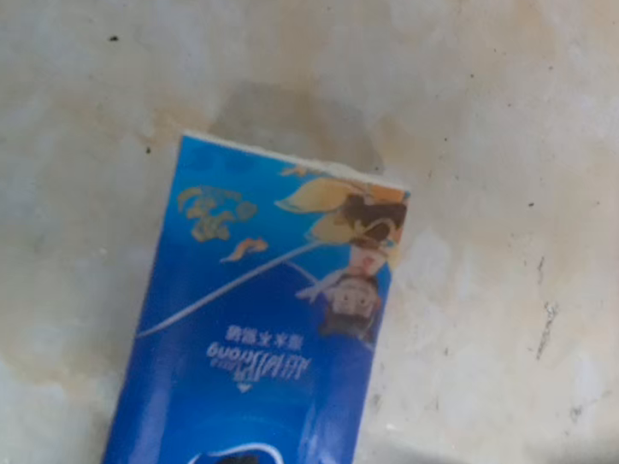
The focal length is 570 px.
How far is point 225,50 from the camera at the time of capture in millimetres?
156

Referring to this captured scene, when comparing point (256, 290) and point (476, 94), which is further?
point (476, 94)

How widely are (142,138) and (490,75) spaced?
94 millimetres

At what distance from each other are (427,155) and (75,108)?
8.7 centimetres

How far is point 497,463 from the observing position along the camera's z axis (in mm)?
171

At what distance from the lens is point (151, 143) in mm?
157

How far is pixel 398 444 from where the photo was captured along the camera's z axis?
0.168 metres

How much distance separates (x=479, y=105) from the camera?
6.35 inches

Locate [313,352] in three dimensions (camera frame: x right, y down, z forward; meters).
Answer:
(0.003, 0.024, 0.133)

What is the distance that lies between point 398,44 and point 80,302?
9.9 centimetres

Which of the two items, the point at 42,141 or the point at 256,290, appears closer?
the point at 256,290

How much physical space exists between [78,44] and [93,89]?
11mm

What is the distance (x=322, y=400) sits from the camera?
13.4 cm

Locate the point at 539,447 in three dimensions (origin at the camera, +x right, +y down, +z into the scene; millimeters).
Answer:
(71, 62, 172)

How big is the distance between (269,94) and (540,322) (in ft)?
0.332

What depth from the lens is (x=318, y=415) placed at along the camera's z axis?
0.440ft

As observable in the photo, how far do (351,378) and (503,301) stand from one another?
0.059 m

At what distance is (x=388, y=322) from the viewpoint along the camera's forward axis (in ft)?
0.541

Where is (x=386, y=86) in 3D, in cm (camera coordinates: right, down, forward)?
(2.2, -3.8, 15.9)

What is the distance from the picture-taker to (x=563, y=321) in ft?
0.556
